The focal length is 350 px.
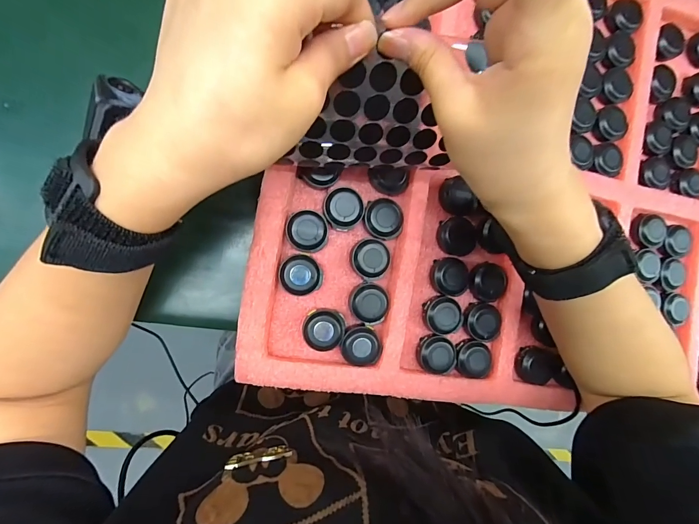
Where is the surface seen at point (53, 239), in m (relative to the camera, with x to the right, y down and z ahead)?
(-0.117, -0.009, 0.136)

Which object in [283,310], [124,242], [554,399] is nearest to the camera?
[124,242]

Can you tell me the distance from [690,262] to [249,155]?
39.7 centimetres

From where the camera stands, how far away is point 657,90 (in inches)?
12.14

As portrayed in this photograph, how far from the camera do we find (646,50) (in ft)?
0.990

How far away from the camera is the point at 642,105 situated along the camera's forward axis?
30.0 centimetres

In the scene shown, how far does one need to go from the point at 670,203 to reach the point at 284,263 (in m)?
0.343

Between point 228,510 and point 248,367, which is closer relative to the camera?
point 228,510

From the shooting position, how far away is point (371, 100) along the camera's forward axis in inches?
6.98

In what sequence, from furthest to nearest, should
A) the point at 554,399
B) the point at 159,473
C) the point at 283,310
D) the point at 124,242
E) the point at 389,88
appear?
the point at 554,399 → the point at 283,310 → the point at 159,473 → the point at 389,88 → the point at 124,242

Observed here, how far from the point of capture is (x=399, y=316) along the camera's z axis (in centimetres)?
25.2

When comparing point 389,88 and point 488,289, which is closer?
point 389,88

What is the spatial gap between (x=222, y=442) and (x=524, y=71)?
27.0 cm

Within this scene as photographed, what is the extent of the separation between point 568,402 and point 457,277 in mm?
142

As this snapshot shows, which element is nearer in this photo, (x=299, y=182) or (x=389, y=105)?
(x=389, y=105)

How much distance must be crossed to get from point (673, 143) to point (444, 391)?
0.307m

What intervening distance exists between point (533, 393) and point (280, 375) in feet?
0.658

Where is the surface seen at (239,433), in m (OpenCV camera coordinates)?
(-0.080, 0.124, 0.251)

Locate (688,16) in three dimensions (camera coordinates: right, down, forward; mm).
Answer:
(305, -221, 311)

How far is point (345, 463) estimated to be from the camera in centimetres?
19.7

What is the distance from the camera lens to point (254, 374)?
23.2 centimetres

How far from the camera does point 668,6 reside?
304 mm

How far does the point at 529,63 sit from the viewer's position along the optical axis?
0.116 m
